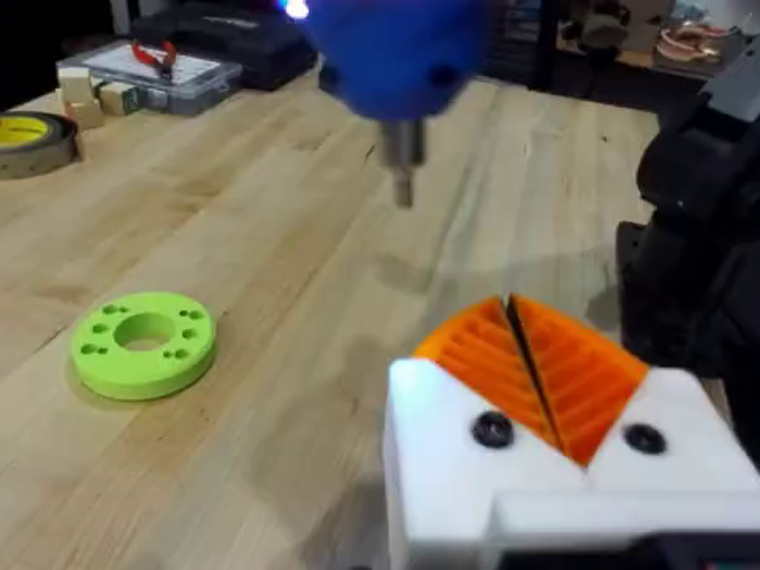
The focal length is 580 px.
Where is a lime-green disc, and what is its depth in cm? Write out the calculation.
Location: (141, 347)
Opposite edges: (72, 345), (214, 345)
Size in pixels = 214 - 72 = 142 px
True size: about 8.6 cm
Distance from the camera = focal length * true size / size in pixels = 580 * 8.6 / 142 = 35.1 cm
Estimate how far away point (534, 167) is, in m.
0.676
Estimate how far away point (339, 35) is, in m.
0.113
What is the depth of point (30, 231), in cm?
48.6
